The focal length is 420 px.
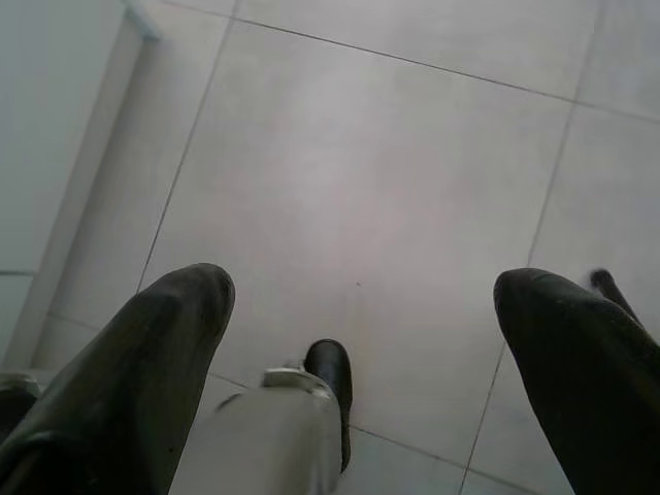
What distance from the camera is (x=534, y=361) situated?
84 millimetres

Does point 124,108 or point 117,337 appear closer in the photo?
point 117,337

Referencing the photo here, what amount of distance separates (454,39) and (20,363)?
33.21 inches

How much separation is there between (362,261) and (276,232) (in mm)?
139

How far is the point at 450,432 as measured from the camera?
609 millimetres

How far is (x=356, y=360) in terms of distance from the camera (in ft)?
2.056

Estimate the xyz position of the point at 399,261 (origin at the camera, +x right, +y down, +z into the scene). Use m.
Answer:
(0.104, 0.028, 0.629)

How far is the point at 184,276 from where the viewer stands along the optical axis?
90mm

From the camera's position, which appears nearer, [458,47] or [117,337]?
[117,337]

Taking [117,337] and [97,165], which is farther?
[97,165]

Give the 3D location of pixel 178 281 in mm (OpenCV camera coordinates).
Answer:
(-31, 8, 85)

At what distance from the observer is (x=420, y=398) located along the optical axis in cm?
61.5

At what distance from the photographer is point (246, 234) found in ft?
2.145

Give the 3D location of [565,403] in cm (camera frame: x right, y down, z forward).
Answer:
(4.2, 2.9, 7.5)

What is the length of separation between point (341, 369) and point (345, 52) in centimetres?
48.5

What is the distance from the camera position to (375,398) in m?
0.620

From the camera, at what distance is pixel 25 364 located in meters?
0.664

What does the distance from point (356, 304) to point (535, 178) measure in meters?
0.327

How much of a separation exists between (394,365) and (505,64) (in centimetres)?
48.6

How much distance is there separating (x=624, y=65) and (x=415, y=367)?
54.6 centimetres

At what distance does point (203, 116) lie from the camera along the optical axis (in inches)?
26.48
